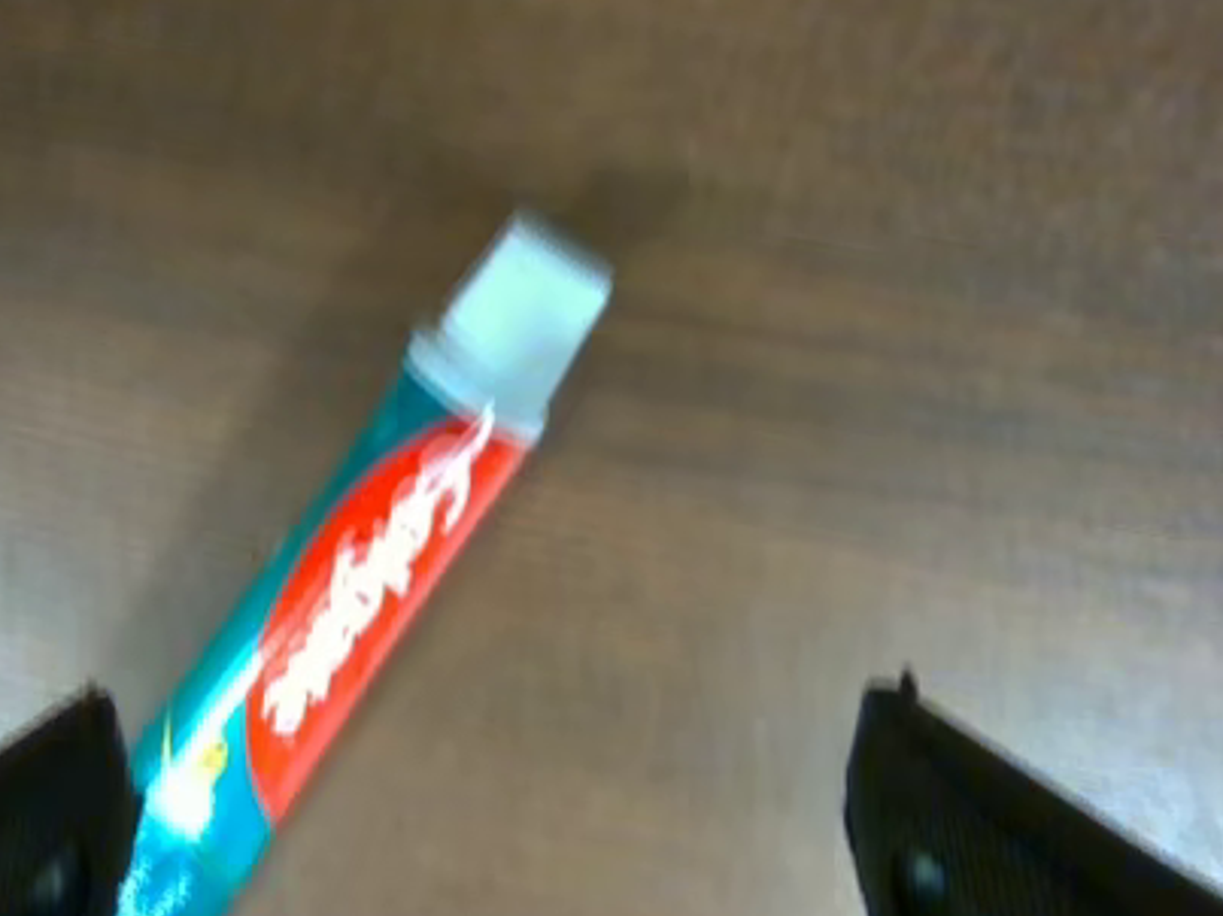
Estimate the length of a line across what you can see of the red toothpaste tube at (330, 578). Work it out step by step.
True size ≈ 2.1 cm
Endpoints: (282, 547), (406, 628)
Apparent size = √((406 − 282)² + (628 − 547)²) = 148 px
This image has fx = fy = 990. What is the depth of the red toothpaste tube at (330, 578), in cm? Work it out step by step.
Distance = focal length × true size ÷ apparent size = 990 × 2.1 ÷ 148 = 14.0 cm
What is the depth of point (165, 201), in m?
0.15
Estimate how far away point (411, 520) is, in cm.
13.2
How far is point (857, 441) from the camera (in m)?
0.15
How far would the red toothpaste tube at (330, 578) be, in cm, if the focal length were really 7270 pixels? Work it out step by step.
Distance = focal length × true size ÷ apparent size = 7270 × 2.1 ÷ 148 = 103.2 cm
